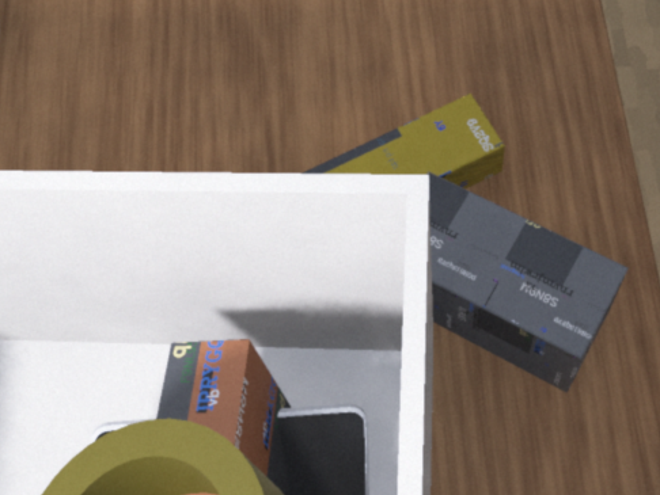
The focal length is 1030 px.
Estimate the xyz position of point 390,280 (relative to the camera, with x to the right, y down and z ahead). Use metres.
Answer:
(0.030, 0.016, 0.505)

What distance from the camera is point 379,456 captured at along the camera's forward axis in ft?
1.94

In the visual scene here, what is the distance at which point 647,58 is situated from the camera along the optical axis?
5.353 ft

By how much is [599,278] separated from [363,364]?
14.9 centimetres

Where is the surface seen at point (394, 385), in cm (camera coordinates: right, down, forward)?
(3.8, 8.1, 60.6)

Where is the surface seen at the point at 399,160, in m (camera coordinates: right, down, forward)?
(0.043, -0.053, 0.625)

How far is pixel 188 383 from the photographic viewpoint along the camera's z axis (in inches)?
19.99

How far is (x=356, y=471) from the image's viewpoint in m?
0.56

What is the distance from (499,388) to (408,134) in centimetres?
16.3

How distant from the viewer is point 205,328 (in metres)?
0.60

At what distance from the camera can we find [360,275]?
50.2cm

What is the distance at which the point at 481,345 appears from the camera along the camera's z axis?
0.61m

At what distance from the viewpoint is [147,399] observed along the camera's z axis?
61.8 centimetres

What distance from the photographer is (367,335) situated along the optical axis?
590mm
